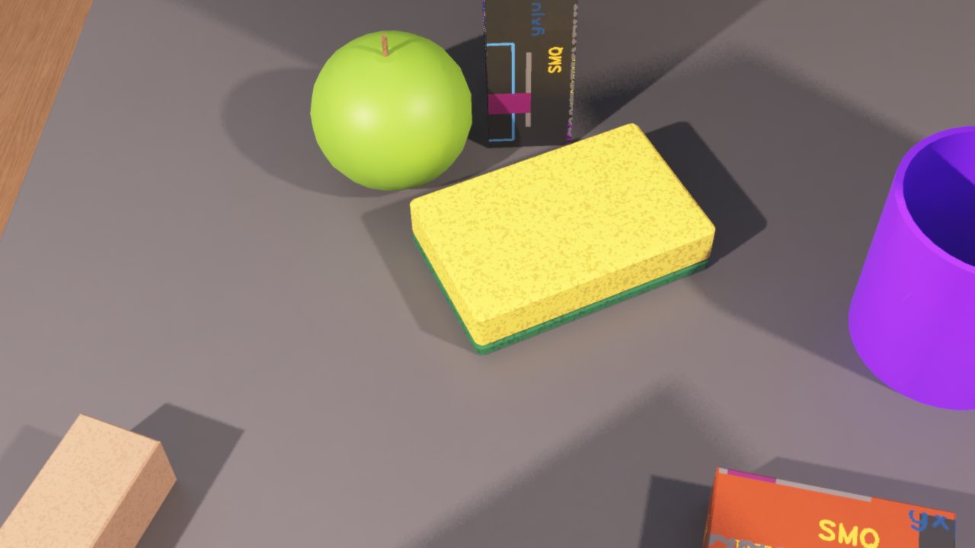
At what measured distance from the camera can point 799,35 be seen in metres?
0.635

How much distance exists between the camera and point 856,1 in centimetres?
65.0

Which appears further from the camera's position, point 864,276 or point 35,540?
point 864,276

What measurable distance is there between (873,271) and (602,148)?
0.130 m

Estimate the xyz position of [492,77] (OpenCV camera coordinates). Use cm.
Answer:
(0.2, -8.7, 55.4)

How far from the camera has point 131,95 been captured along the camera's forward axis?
0.616 meters

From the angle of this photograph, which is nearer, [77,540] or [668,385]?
[77,540]

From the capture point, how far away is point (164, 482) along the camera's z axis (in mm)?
473

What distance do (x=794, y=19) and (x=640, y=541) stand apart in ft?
1.009

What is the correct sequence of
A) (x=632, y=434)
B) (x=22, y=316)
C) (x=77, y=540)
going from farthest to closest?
1. (x=22, y=316)
2. (x=632, y=434)
3. (x=77, y=540)

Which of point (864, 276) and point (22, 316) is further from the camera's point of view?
point (22, 316)

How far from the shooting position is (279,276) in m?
0.544

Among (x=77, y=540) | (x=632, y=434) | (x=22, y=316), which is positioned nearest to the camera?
(x=77, y=540)

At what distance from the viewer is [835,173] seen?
22.66 inches

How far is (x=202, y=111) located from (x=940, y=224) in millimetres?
342

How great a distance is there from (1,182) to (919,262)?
4.370 feet

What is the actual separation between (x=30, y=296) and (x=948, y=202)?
1.267 ft

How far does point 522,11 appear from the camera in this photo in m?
0.525

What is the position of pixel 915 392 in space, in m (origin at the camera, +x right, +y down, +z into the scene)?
(0.169, 0.047, 0.496)

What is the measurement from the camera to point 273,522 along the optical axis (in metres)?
0.471

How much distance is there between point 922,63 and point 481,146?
0.736ft

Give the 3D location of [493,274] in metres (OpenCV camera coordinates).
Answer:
(0.002, 0.000, 0.509)

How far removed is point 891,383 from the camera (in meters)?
0.501
